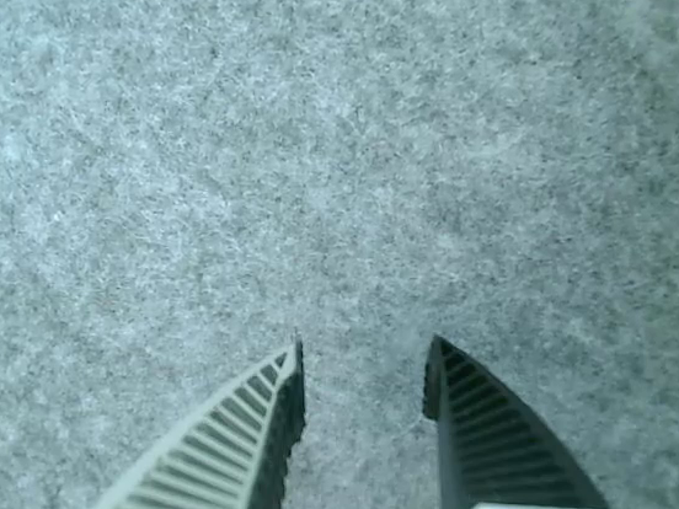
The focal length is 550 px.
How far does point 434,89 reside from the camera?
0.15 meters

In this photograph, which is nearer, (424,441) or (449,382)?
(449,382)

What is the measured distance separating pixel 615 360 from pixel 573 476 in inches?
2.99

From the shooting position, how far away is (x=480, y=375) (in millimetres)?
115

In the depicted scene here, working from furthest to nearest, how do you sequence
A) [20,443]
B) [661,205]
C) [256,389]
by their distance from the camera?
1. [20,443]
2. [661,205]
3. [256,389]

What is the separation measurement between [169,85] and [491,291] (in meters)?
0.11

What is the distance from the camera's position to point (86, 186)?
16.5 centimetres

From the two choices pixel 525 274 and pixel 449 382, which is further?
pixel 525 274

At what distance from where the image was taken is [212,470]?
0.292 feet

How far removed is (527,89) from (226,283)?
0.10 metres

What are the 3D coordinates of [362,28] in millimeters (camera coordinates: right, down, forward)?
(6, -62, 155)

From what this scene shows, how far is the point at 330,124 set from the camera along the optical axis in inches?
6.15

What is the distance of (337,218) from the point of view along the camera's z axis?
0.515 ft

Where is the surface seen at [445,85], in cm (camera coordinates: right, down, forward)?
(2.9, -4.6, 15.3)

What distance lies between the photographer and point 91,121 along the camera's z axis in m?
0.16

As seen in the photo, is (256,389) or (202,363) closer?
(256,389)

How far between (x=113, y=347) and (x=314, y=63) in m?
0.10

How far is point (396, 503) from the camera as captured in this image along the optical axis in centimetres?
15.8

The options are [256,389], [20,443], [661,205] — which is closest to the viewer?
[256,389]

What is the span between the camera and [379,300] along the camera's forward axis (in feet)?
0.51

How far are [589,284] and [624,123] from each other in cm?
4.4

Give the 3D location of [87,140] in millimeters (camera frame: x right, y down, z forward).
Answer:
(-73, -33, 164)

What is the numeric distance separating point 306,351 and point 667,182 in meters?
0.11
